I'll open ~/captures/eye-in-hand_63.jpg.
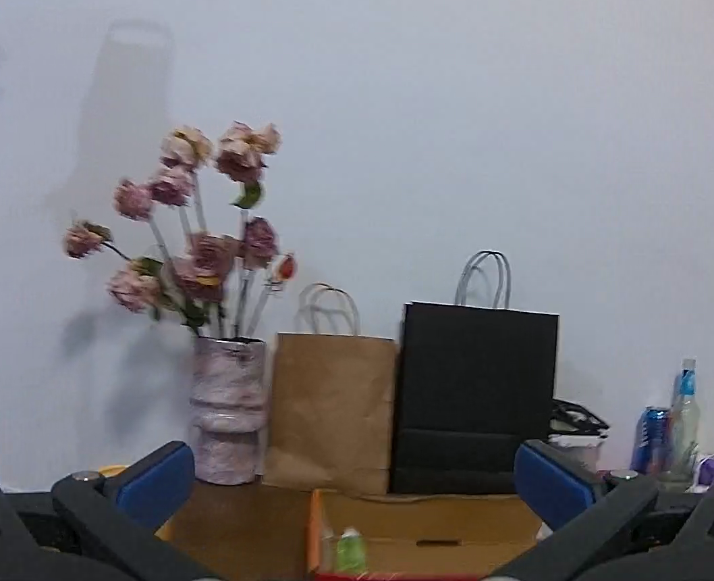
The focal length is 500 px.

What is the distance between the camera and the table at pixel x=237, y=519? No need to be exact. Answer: 62 centimeters
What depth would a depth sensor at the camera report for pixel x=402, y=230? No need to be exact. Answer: 90 centimeters
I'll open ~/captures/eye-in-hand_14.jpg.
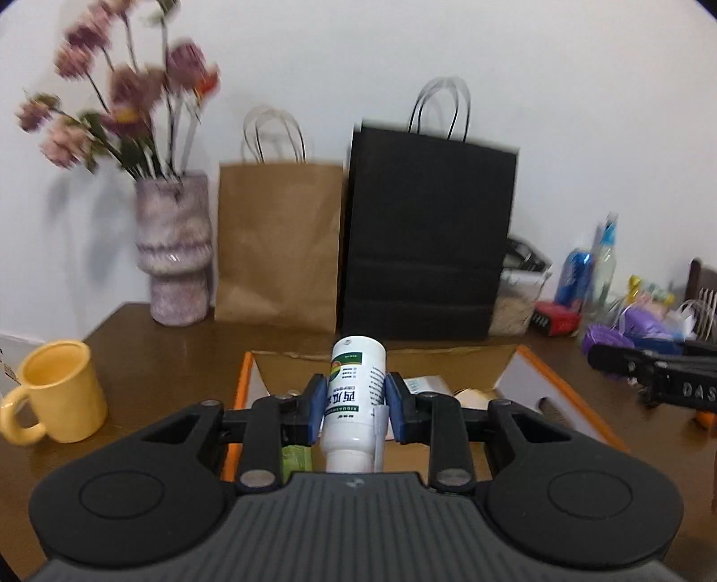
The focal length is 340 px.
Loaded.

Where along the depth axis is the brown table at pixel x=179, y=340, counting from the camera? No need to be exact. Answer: 45 centimeters
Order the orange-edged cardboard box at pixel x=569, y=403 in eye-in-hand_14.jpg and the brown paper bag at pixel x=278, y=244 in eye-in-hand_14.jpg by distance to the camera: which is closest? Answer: the orange-edged cardboard box
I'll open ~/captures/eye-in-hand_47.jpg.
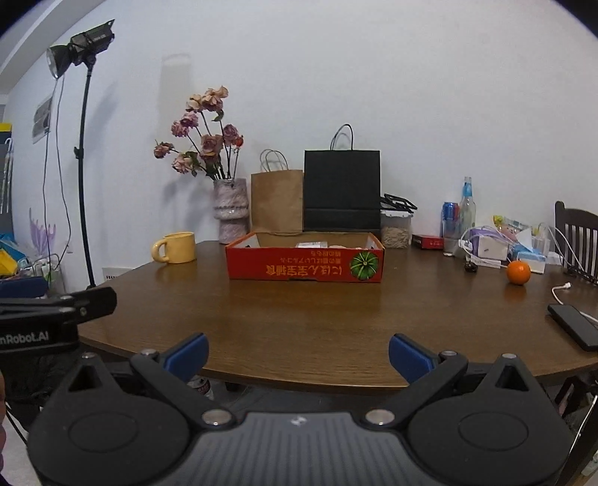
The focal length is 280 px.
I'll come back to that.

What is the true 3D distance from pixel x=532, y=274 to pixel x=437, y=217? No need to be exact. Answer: 44 centimeters
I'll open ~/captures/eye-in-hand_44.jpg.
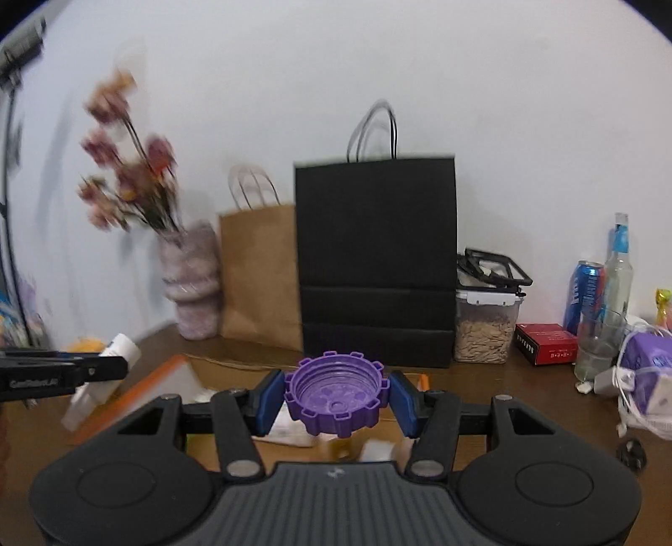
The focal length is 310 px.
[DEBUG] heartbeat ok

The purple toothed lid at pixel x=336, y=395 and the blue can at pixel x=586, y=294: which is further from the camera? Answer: the blue can
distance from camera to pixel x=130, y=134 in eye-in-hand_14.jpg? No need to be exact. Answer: 32 centimeters
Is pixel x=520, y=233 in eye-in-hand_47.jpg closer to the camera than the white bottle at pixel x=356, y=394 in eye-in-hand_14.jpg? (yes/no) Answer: no
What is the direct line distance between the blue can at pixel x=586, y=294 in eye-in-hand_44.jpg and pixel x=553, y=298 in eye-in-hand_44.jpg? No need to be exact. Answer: 8 centimeters
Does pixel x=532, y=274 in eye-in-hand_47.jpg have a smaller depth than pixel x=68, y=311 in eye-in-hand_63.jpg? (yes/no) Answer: yes
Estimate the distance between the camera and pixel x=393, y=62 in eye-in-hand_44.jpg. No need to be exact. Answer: 44 centimeters
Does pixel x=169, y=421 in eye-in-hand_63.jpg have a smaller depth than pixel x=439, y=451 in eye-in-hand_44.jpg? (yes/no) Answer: no
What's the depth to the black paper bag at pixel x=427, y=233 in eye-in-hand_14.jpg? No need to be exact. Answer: 48 centimeters
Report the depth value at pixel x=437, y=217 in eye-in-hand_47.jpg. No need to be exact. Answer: 92 centimeters
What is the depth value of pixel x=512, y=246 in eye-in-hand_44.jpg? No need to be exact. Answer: 49 centimeters
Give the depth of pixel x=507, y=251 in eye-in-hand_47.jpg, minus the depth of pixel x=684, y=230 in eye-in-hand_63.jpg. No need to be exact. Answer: -27 centimeters
